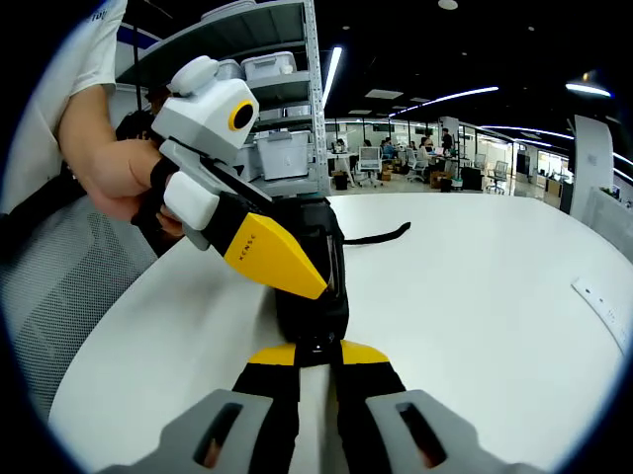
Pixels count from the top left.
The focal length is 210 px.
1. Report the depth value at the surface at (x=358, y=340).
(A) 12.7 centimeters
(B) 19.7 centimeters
(A) 12.7 centimeters
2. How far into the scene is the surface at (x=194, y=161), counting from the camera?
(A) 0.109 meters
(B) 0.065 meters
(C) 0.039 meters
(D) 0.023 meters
(A) 0.109 meters
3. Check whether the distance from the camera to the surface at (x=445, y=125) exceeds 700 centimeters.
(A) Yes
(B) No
(B) No
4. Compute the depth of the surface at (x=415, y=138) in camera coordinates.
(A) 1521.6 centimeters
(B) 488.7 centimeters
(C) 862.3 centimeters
(B) 488.7 centimeters
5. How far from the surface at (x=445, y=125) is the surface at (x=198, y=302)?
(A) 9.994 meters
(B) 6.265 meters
(B) 6.265 meters
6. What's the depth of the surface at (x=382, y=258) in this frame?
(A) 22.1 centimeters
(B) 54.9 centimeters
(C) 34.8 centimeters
(A) 22.1 centimeters
